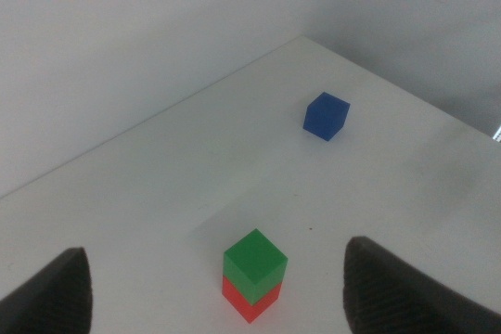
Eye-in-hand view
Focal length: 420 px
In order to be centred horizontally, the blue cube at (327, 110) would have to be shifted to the left.
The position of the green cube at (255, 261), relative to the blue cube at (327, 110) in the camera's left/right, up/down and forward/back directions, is 0.145 m left, 0.192 m down and 0.251 m back.
